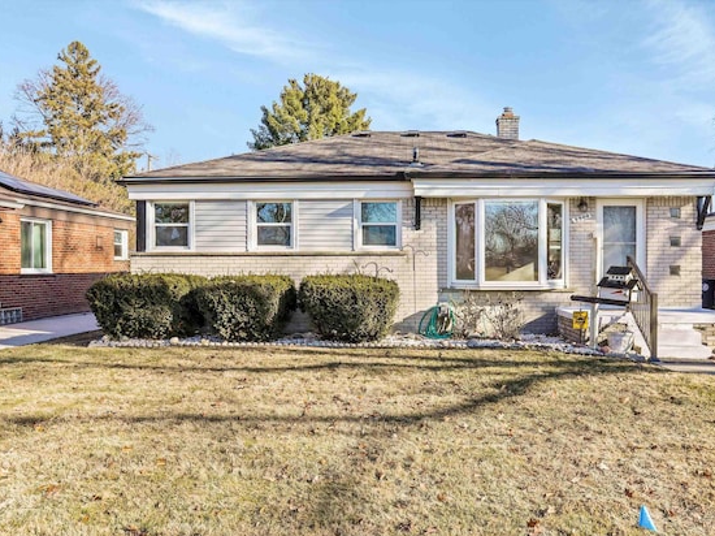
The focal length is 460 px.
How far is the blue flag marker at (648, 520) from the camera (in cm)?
298.6
